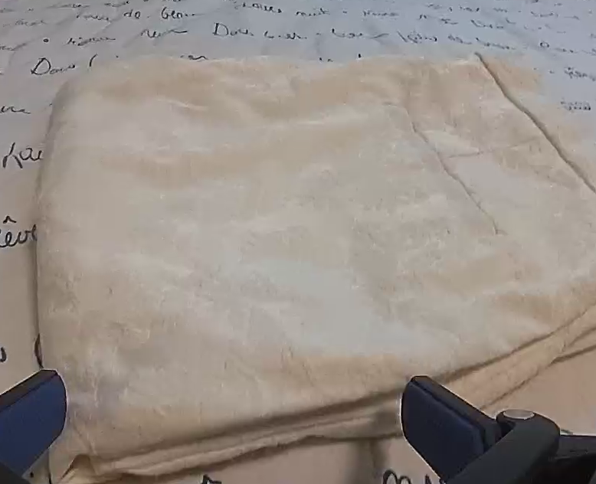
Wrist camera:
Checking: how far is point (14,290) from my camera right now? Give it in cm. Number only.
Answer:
20.9
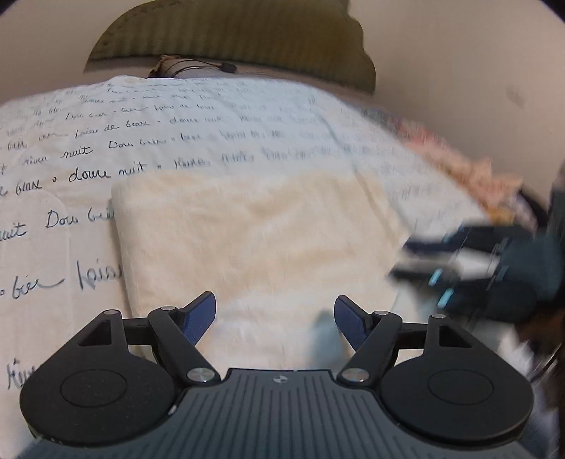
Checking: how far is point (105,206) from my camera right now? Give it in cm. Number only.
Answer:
19.1
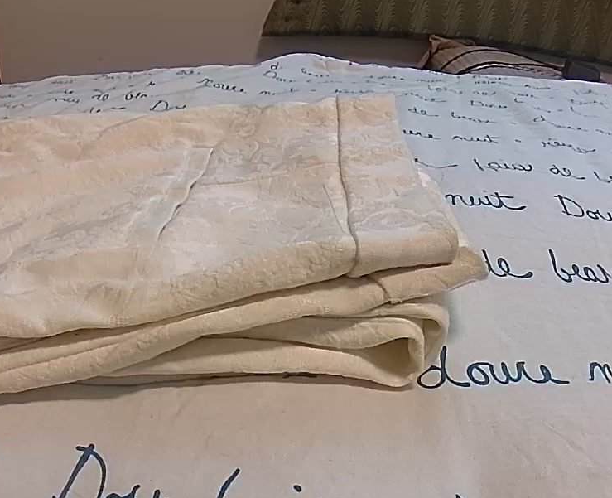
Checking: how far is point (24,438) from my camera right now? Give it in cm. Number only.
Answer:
16.1
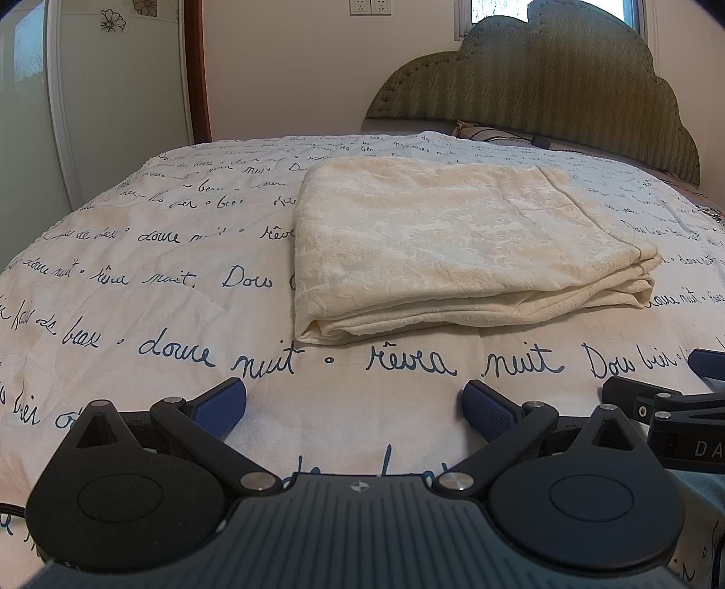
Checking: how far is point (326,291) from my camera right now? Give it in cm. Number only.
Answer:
16.2
